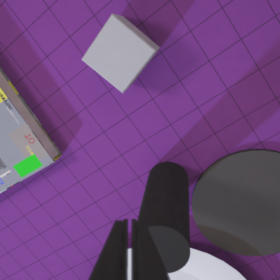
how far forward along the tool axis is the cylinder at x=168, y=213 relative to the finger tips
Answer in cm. 7.5 cm
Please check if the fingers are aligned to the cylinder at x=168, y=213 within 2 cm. No
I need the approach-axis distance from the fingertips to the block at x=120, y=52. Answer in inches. 4.7 in
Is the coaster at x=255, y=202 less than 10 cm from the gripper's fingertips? No
